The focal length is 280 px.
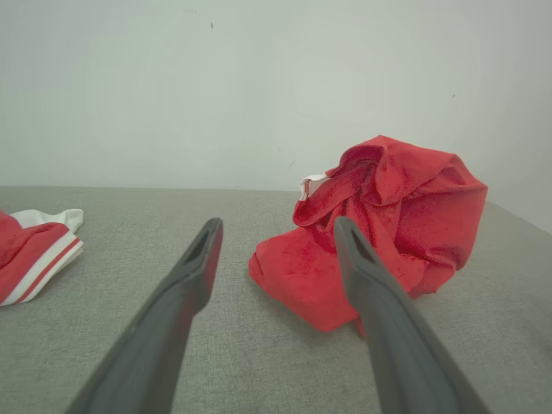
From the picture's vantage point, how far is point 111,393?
5.0cm

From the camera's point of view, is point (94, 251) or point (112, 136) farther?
point (112, 136)

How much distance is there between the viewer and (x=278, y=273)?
0.223 metres

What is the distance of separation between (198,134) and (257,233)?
0.326 metres

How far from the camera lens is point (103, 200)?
376 millimetres

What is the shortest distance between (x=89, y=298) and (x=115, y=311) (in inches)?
1.12

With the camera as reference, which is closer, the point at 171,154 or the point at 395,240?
the point at 395,240

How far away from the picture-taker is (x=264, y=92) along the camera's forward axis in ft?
1.892

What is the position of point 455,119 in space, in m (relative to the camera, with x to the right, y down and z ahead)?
(0.462, -0.227, 0.718)

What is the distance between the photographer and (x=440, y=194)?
0.252 m

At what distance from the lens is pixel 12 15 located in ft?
1.402

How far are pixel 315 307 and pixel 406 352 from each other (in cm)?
14.4

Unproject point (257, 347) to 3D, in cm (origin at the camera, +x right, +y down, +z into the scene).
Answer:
(-1.4, 10.8, 20.9)

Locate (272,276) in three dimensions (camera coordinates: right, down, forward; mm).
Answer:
(-3, 57, 225)

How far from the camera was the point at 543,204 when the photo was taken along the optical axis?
961 millimetres

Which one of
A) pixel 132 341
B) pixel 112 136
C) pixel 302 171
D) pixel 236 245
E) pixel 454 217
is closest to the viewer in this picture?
pixel 132 341

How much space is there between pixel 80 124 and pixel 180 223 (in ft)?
1.152

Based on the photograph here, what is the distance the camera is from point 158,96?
531mm

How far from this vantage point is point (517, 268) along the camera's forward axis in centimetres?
36.7

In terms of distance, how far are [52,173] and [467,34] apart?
3.089 ft

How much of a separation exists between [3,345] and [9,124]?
488 millimetres

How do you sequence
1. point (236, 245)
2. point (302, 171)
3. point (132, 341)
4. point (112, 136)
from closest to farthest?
point (132, 341) → point (236, 245) → point (112, 136) → point (302, 171)

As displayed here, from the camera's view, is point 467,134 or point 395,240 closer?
point 395,240
